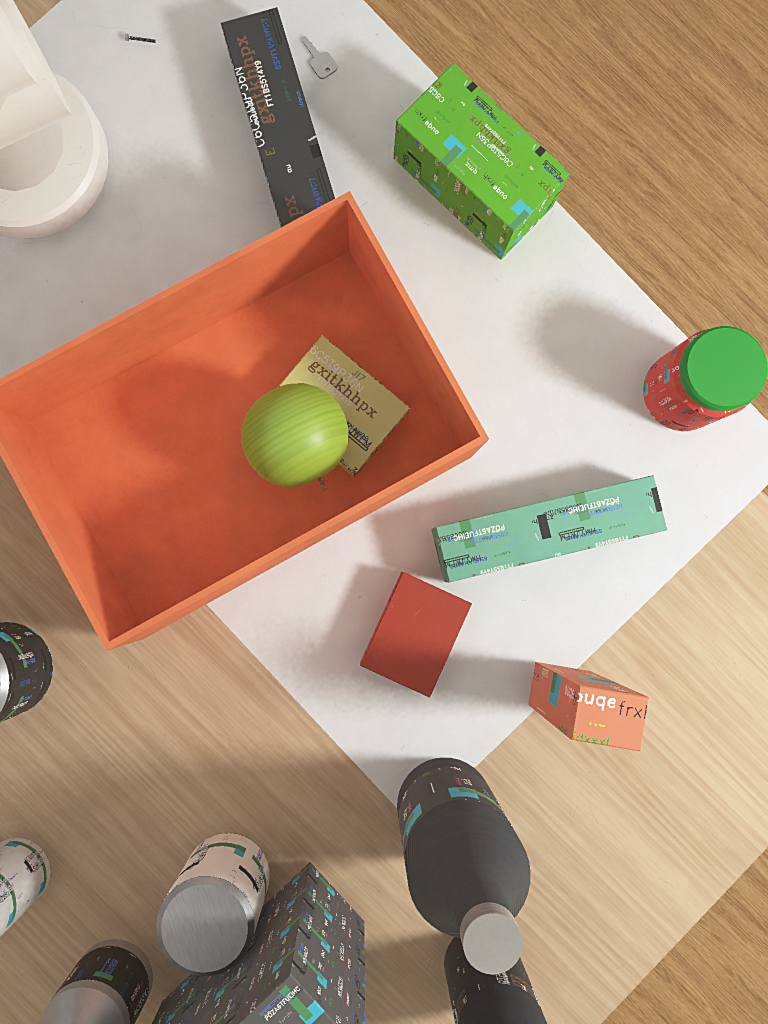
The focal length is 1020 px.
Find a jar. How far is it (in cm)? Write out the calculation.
Location: (705, 378)
Edge pixels: (685, 340), (724, 417)
Span in the image = √((724 − 685)² + (417 − 340)²) = 86 px
True span ≈ 6.3 cm
Distance from the camera = focal length × true span ÷ span in the image = 1020 × 6.3 ÷ 86 = 74.7 cm
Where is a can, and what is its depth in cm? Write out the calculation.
Location: (214, 905)
Edge pixels: (174, 883), (256, 925)
Span in the image = √((256 − 174)² + (925 − 883)²) = 92 px
True span ≈ 6.2 cm
Distance from the camera = focal length × true span ÷ span in the image = 1020 × 6.2 ÷ 92 = 68.7 cm
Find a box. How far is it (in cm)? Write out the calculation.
Location: (549, 529)
Edge pixels: (438, 555), (660, 502)
Span in the image = √((660 − 438)² + (555 − 502)²) = 228 px
True span ≈ 17.5 cm
Distance from the camera = focal length × true span ÷ span in the image = 1020 × 17.5 ÷ 228 = 78.3 cm
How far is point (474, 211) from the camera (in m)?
0.797
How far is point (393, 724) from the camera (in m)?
0.817
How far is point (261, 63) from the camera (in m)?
0.801
